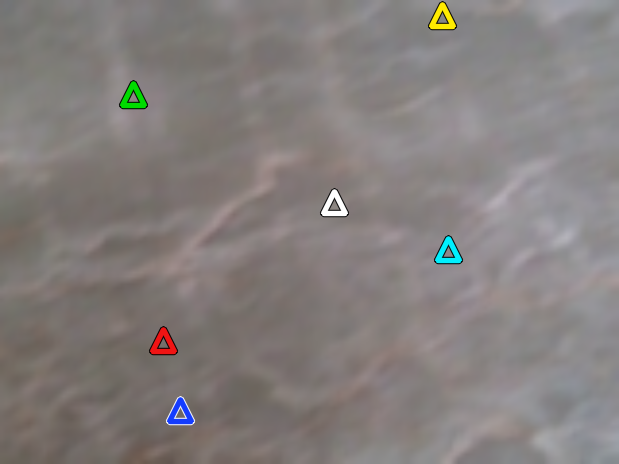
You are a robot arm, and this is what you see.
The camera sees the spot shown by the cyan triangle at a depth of 6 inches.
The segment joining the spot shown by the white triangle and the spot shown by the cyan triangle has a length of 1 inch.
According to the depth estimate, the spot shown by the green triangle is 5 inches from the camera.
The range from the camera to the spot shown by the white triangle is 5 inches.
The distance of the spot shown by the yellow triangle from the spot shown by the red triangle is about 3 inches.
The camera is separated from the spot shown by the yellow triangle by 6 inches.
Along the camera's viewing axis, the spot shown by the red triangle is 5 inches out.
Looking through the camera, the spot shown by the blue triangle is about 5 inches away.
